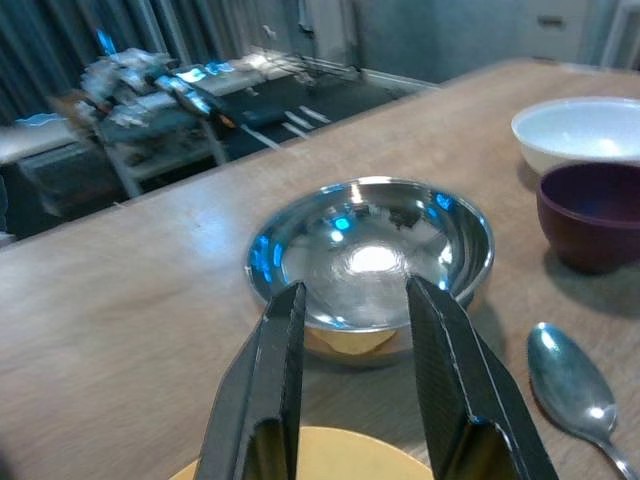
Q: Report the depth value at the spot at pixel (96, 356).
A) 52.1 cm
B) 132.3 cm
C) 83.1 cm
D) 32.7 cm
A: D)
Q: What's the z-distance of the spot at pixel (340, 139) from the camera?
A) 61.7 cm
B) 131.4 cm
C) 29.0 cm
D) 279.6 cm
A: A)
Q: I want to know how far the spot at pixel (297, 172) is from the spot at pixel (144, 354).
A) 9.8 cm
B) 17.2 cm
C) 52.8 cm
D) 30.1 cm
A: D)
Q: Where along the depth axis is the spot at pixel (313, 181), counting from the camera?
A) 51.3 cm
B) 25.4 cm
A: A)
